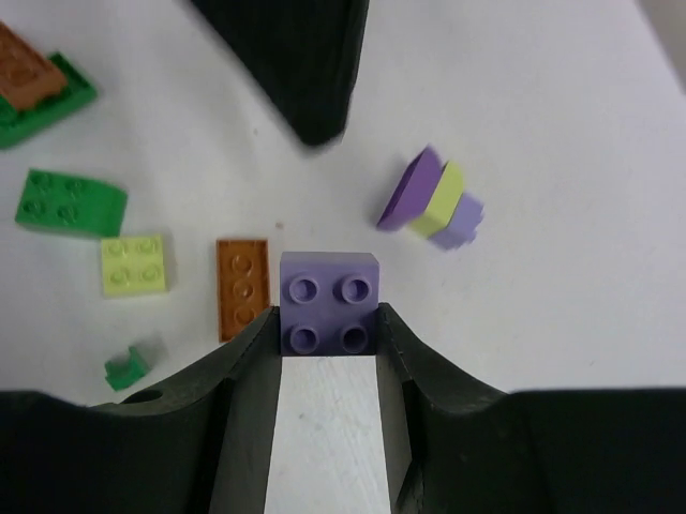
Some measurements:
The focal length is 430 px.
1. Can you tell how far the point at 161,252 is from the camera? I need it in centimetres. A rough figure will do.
around 24 cm
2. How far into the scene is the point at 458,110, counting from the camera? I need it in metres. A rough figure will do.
around 0.36 m
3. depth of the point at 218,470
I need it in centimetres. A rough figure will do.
around 7 cm
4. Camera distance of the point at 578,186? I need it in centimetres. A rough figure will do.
around 38 cm
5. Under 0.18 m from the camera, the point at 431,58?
nope
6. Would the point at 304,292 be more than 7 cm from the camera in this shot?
yep
